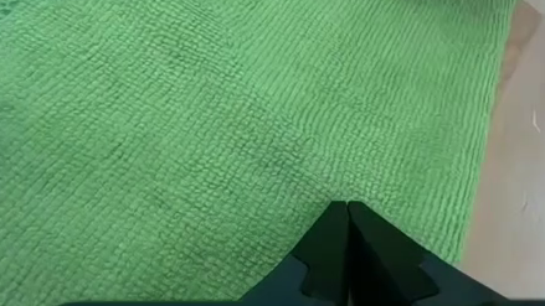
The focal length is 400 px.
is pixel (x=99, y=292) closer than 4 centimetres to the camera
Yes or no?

No

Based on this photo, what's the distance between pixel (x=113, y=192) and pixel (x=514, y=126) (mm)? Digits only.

116

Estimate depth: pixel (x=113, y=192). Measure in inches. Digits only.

3.6

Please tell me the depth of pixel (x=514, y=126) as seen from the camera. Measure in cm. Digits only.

12.0

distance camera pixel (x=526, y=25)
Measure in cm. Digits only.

14.0

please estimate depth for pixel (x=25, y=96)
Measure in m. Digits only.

0.095

